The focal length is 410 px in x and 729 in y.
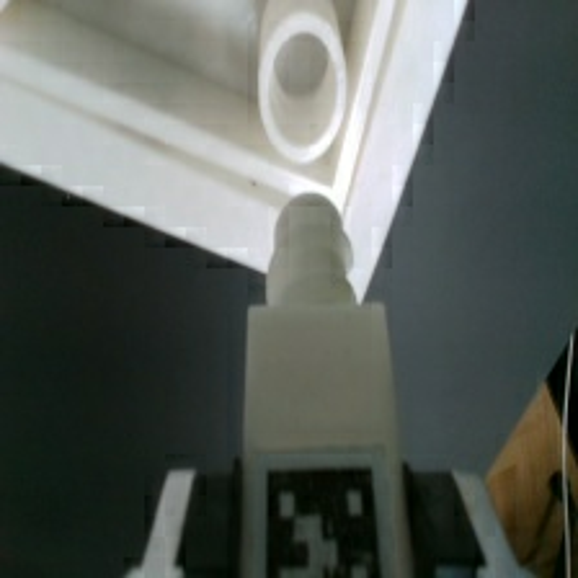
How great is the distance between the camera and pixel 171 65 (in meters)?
0.175

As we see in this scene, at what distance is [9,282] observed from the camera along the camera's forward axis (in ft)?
0.709

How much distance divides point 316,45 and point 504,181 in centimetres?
10.6

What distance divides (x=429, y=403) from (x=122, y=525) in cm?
22.9

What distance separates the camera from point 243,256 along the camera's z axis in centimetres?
18.3

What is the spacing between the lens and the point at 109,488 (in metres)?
0.290

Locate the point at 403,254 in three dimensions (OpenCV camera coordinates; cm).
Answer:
(6.0, -0.9, 22.2)

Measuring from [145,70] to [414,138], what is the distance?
4.32 inches

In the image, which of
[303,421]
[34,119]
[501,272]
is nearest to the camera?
[303,421]

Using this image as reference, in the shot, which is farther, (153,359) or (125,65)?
(153,359)

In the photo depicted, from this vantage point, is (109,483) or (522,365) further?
(109,483)

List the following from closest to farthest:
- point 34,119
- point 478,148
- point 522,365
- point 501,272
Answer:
point 34,119 < point 478,148 < point 501,272 < point 522,365

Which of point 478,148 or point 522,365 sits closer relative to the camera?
point 478,148

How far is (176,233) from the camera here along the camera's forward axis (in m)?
0.177

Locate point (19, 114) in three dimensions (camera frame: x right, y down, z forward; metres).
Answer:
(-0.103, -0.036, 0.153)

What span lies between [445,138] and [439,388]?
105mm

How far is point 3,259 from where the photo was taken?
210mm

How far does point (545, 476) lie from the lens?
156.5cm

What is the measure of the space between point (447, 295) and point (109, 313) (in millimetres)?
191

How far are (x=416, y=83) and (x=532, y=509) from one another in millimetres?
1831

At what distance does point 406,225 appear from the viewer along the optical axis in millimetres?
215

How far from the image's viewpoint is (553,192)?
0.691 feet

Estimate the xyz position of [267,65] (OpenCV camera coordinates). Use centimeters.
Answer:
(-0.9, -4.5, 14.8)
